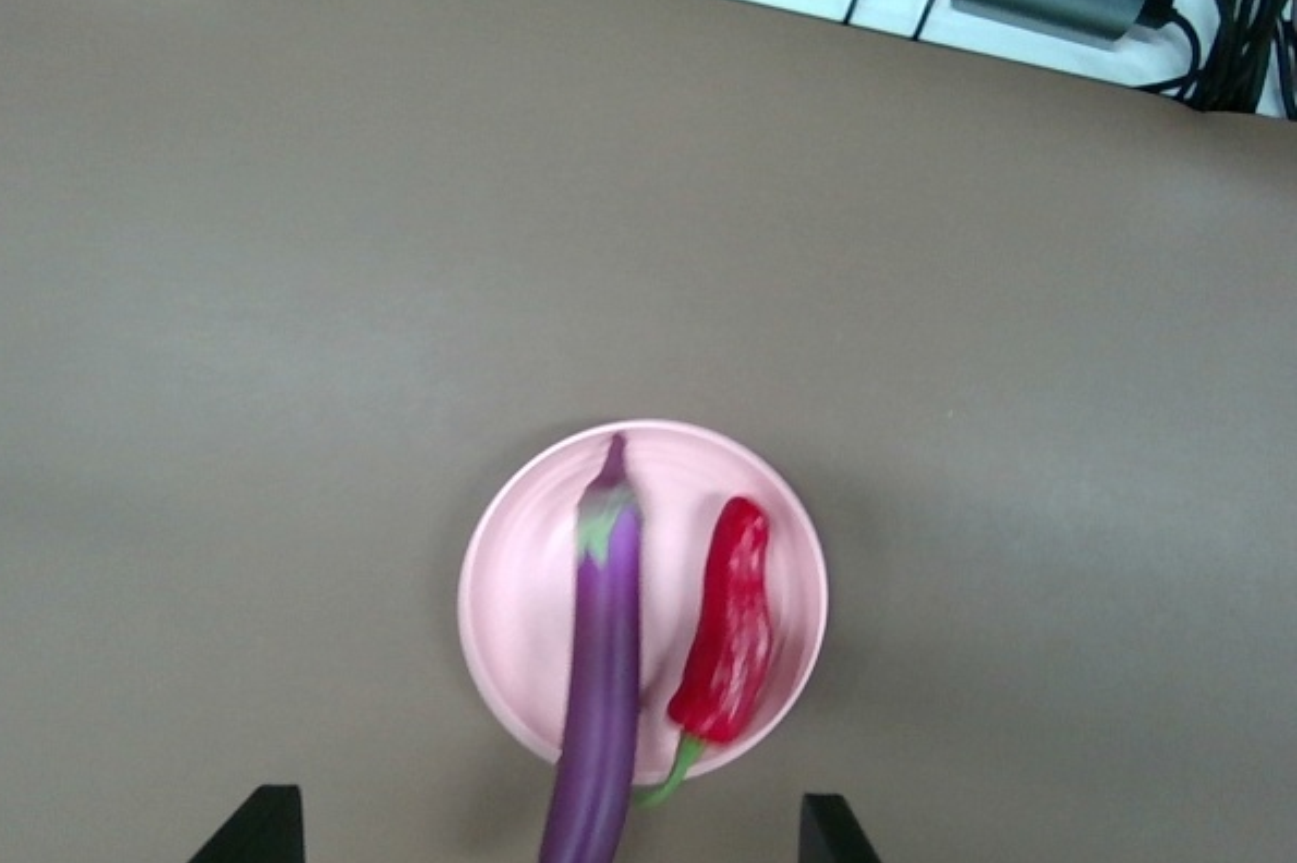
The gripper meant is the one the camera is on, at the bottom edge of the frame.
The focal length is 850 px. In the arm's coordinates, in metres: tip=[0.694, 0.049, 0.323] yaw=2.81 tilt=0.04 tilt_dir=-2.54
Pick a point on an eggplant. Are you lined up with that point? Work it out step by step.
Eggplant: pixel (600, 670)
Spot straight below the gripper: (576, 611)
Offset right in the image ≈ 0.012 m
Offset up in the image ≈ -0.030 m
Image right, in the arm's axes = (cos(yaw), sin(yaw)) = (cos(2.81), sin(2.81)) = (-0.946, 0.326)
Image up, in the arm's axes = (-sin(yaw), cos(yaw)) = (-0.326, -0.946)
Move = offset right · image right + offset up · image up = 0.012 · (-0.946, 0.326) + (-0.030) · (-0.326, -0.946) = (-0.002, 0.032) m
Target = tip + move = (0.694, 0.049) + (-0.002, 0.032) = (0.692, 0.081) m
Length of the move = √((-0.002)² + 0.032²) = 0.032 m
Lined up (within 0.02 m)? 0.032 ≥ 0.02, so no
